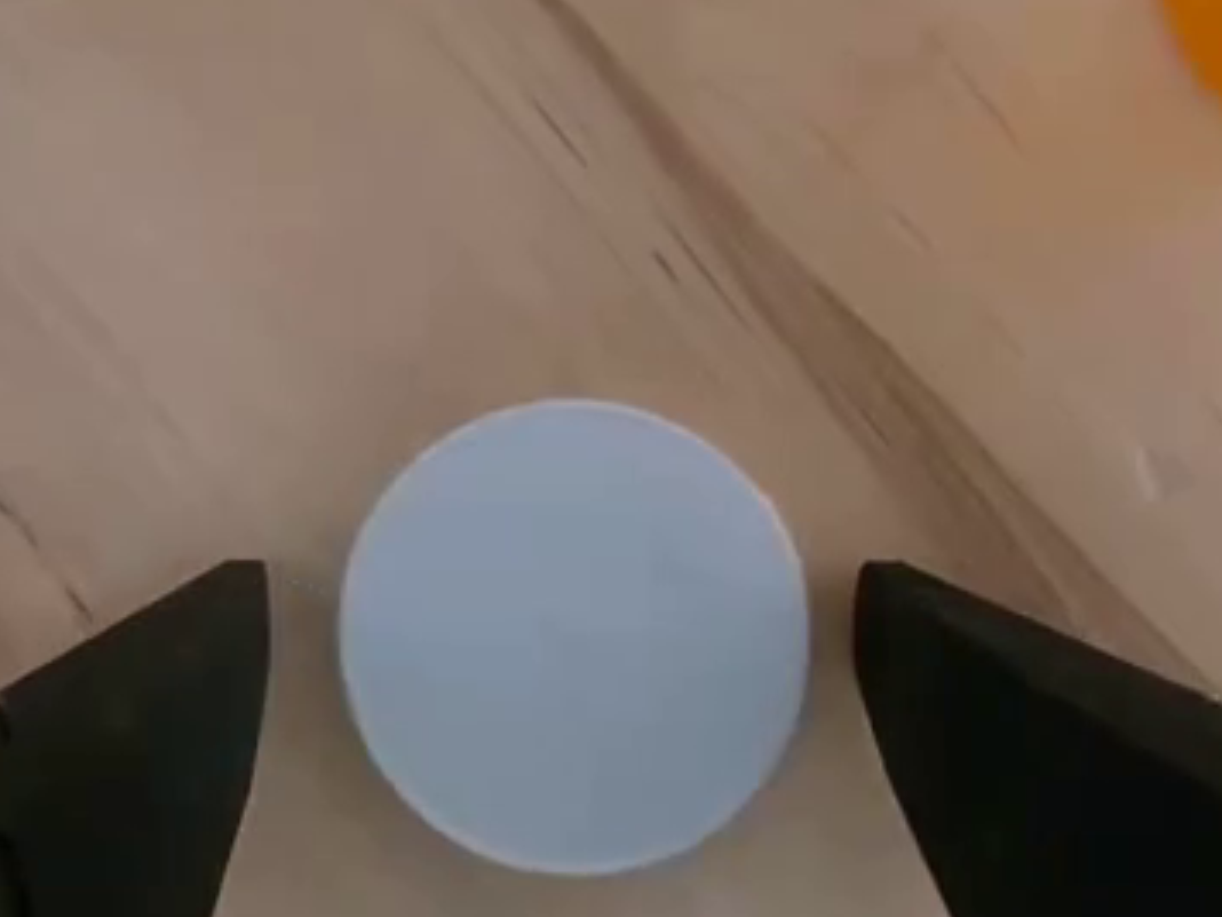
Prompt: the loose white cap at <571, 633>, width
Answer in cm. Format: JSON
Response: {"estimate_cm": 4}

Prompt: Depth reading at the loose white cap at <571, 633> in cm? Format: JSON
Response: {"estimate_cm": 10}

